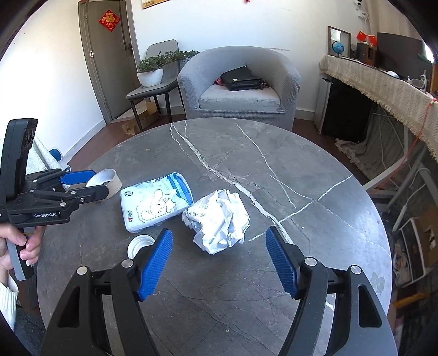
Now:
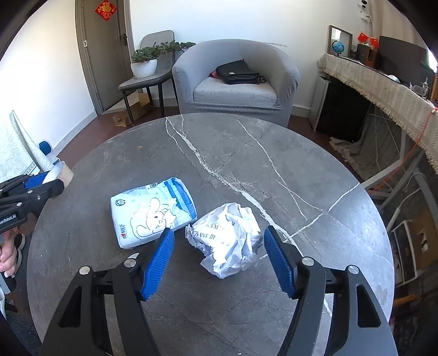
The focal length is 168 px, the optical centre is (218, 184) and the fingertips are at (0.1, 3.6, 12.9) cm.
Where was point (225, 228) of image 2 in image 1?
[214, 208]
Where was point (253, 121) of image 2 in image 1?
[250, 124]
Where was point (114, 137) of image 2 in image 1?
[124, 142]
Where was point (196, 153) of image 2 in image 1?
[197, 153]
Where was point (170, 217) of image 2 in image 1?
[170, 204]
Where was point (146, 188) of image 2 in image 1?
[151, 182]
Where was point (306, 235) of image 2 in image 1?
[295, 221]
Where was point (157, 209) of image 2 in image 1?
[160, 198]
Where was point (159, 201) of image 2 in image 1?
[162, 192]
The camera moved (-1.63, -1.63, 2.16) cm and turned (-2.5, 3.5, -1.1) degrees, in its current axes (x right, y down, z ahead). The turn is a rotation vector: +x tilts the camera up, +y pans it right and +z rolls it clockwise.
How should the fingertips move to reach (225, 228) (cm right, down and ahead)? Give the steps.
Same point in image 1: (214, 208)
Lens distortion: small
With the camera's turn undone = (214, 208) rotated by (2.5, -3.5, 1.1) degrees = (203, 200)
Parallax in y = 200 − 228 = -28 px
Pixels from centre = 200 − 184 = 16 px
Depth = (focal length × move down − pixels from centre × move ahead) ÷ parallax = (168 × (-1.63) − 16 × 2.16) ÷ (-28) = (-273.84 − 34.56) ÷ (-28) = -308.4 ÷ (-28) = 11.0 cm
Right of the camera = (x − centre x) × depth ÷ focal length = (225 − 218) × 11.0 ÷ 168 = 0.5 cm
Down from the camera = (y − centre y) × depth ÷ focal length = (228 − 184) × 11.0 ÷ 168 = 2.9 cm
Offset = (right, down, depth) − fingertips = (0.5, 2.9, 11.0) − (0.1, 3.6, 12.9) = (0.4, -0.7, -1.9) cm
Is that point where the fingertips would close? maybe
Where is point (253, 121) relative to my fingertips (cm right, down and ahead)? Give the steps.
Same point in image 1: (250, 124)
Lens distortion: small
With the camera's turn undone = (250, 124) rotated by (2.5, -3.5, 1.1) degrees = (241, 117)
Parallax in x = 241 − 253 = -12 px
Pixels from centre = 241 − 218 = 23 px
Depth = (focal length × move right − pixels from centre × move ahead) ÷ parallax = (168 × (-1.63) − 23 × 2.16) ÷ (-12) = (-273.84 − 49.68) ÷ (-12) = -323.52 ÷ (-12) = 27.0 cm
Right of the camera ≈ 5.9 cm
Down from the camera ≈ -10.7 cm
Offset = (right, down, depth) − fingertips = (5.9, -10.7, 27.0) − (0.1, 3.6, 12.9) = (5.8, -14.3, 14.1) cm
Is that point where the fingertips would close? no
